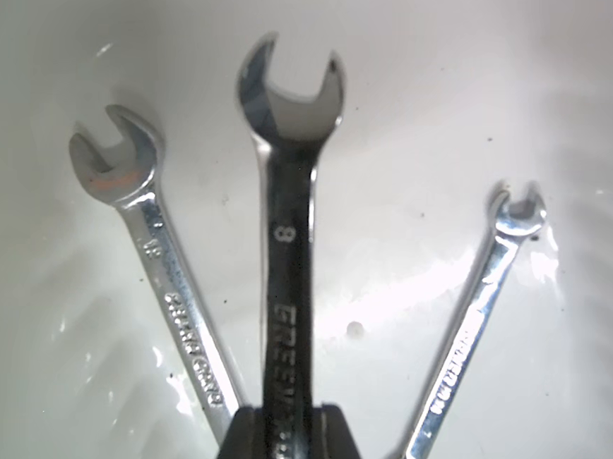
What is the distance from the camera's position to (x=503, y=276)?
0.500 ft

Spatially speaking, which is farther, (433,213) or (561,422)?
(561,422)

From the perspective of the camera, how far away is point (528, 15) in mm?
123

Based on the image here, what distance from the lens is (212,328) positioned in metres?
0.16

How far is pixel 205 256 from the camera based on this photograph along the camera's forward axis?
0.15 m

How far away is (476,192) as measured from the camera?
0.14m

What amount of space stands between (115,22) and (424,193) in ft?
0.33

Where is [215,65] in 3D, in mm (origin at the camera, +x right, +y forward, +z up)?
(-26, 129, 44)

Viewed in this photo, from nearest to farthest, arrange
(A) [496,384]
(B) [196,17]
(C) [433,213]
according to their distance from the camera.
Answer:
(B) [196,17]
(C) [433,213]
(A) [496,384]

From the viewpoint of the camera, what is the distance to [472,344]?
162 millimetres

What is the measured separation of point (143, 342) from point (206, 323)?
2.3 centimetres

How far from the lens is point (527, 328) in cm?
16.0

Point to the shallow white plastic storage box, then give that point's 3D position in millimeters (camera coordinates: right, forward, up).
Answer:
(467, 34), at (44, 126, 50)

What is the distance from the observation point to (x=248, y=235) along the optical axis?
14.9 cm

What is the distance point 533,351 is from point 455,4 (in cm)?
10.7

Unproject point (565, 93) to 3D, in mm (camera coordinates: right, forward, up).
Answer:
(72, 131, 36)

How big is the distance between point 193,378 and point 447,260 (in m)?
0.09

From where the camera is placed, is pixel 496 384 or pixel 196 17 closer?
pixel 196 17
